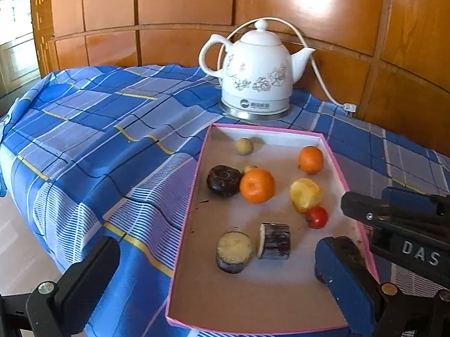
(1) Which way should the small red fruit at pixel (x=317, y=216) be pushed to move it toward the middle of the photo, right or left?
Solution: Left.
(2) If this image were a map with north pointing up, which of the orange at pixel (x=258, y=186) or the white kettle would lie further north?
Solution: The white kettle.
(3) If the image were rotated 180 degrees, which side of the small red fruit at pixel (x=317, y=216) would the dark round fruit at pixel (x=222, y=180) be on, left or right?
Solution: Right.
(4) Would a depth camera at this viewpoint give the small red fruit at pixel (x=317, y=216) a lesser depth reading than the white kettle?
Solution: Yes.
(5) If a printer prints this photo starting from its bottom edge, which of the white kettle or the dark round fruit at pixel (x=222, y=180) gets printed first?
Solution: The dark round fruit.
